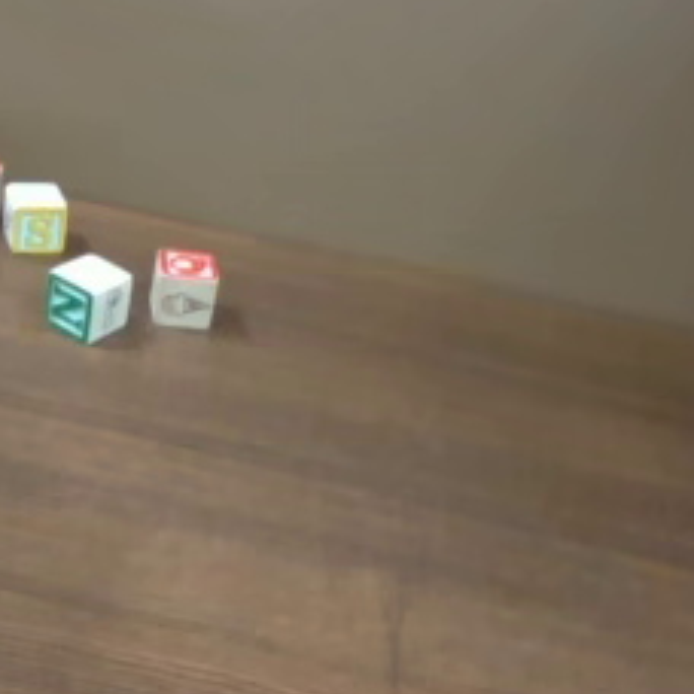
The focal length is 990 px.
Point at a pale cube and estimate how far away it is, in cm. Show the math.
Pixel: (89, 290)
Edges: (85, 342), (93, 257)
Apparent size = sqrt((93 - 85)^2 + (342 - 257)^2) = 85 px
Physical size: about 4.1 cm
Distance from the camera = focal length * physical size / apparent size = 990 * 4.1 / 85 = 47.8 cm
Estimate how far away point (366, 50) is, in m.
0.579
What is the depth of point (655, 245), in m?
0.617
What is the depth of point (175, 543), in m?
0.364
